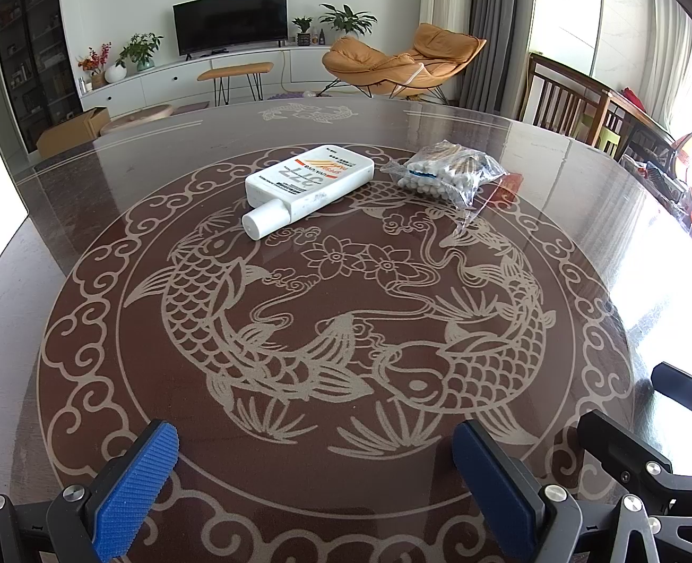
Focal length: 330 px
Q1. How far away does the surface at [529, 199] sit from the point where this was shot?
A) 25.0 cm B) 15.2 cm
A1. A) 25.0 cm

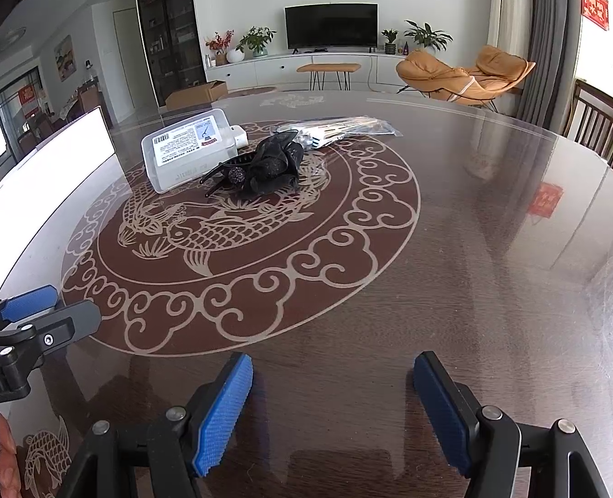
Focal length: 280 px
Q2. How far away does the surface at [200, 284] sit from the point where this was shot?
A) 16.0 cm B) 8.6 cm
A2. A) 16.0 cm

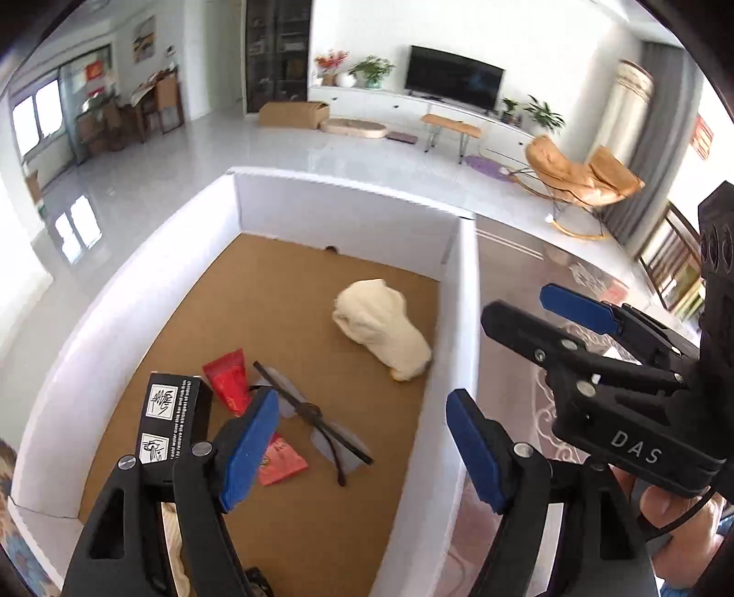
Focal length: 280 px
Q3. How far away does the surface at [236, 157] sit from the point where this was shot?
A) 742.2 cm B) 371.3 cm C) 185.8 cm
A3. C) 185.8 cm

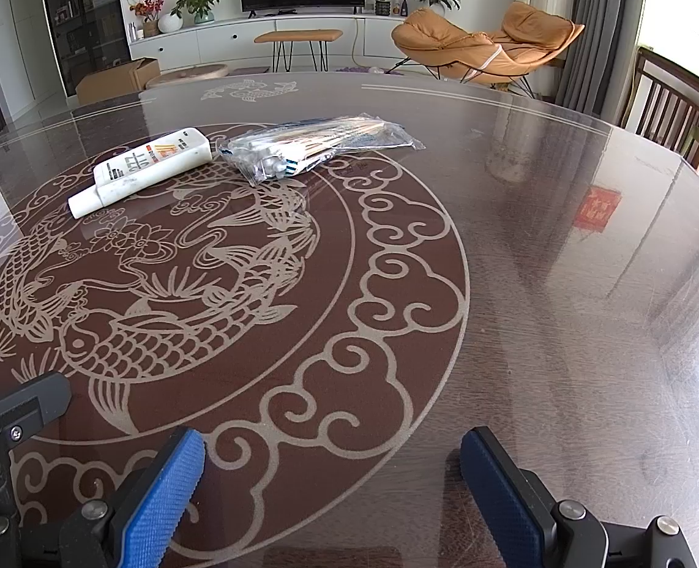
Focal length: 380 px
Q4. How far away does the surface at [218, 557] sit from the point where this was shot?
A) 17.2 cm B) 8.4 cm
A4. B) 8.4 cm

